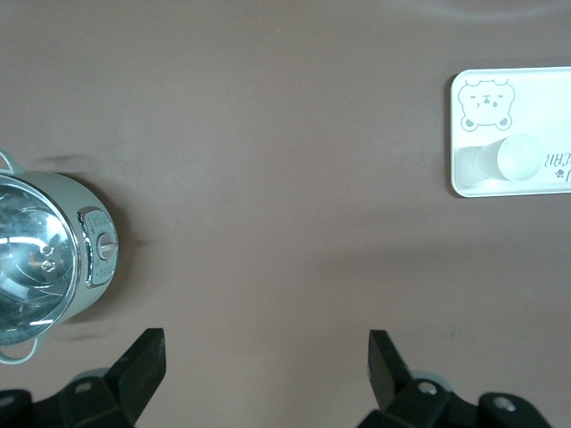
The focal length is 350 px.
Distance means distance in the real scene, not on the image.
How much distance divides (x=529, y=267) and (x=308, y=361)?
1.473 feet

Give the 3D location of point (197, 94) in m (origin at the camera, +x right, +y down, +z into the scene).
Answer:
(-0.155, -0.210, 0.590)

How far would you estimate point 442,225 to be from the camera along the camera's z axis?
24.69 inches

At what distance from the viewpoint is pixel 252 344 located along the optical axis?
63.3 centimetres

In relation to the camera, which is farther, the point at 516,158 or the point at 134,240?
the point at 134,240

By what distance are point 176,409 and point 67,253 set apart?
354 millimetres

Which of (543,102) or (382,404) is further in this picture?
(543,102)

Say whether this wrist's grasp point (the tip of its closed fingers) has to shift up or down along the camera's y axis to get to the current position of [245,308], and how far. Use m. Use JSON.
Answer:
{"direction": "down", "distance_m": 0.101}

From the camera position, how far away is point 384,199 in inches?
24.35

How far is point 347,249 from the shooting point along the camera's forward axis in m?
0.624

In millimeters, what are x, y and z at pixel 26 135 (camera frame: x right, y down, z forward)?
(-447, -140, 585)

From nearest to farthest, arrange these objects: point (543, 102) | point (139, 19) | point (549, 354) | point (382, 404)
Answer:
point (382, 404)
point (139, 19)
point (543, 102)
point (549, 354)

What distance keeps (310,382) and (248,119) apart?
1.613 feet

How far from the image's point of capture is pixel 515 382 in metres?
0.659

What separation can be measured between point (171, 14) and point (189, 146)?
0.221m

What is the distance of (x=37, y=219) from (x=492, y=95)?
797mm

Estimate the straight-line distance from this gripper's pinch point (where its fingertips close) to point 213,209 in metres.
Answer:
0.466

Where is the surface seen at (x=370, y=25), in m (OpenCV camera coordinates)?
(0.142, -0.331, 0.591)

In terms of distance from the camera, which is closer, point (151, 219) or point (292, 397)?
point (151, 219)

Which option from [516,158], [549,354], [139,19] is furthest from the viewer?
[549,354]

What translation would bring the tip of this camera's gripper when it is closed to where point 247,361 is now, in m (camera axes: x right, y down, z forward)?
(-0.065, 0.203, 0.472)

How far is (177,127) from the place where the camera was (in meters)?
0.593

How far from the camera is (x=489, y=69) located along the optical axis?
603mm

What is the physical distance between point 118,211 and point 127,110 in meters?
0.176

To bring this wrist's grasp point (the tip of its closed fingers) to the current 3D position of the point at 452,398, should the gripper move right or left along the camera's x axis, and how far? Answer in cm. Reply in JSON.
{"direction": "right", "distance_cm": 6.0}

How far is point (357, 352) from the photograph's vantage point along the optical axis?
25.27 inches

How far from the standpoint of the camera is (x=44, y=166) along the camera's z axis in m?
0.591
